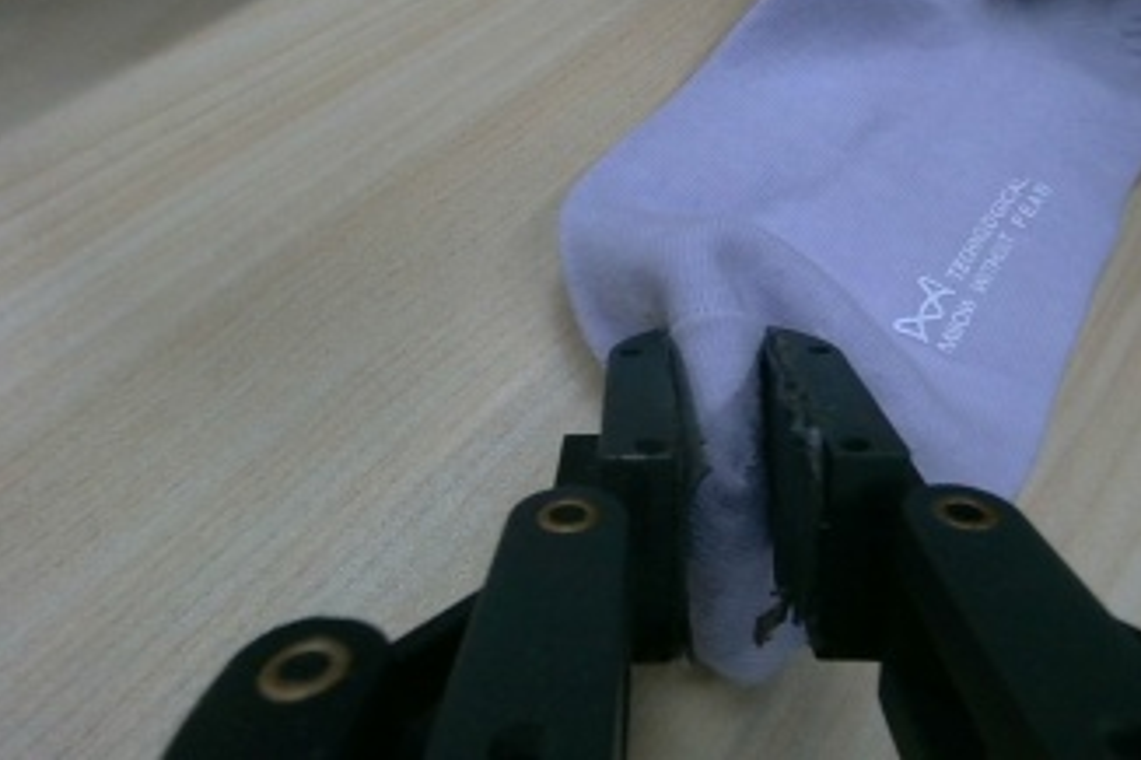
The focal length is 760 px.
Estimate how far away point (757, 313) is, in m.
0.10
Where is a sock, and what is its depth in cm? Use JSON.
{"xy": [866, 190], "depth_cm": 13.0}
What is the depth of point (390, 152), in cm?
13.3
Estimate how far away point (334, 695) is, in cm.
5.3
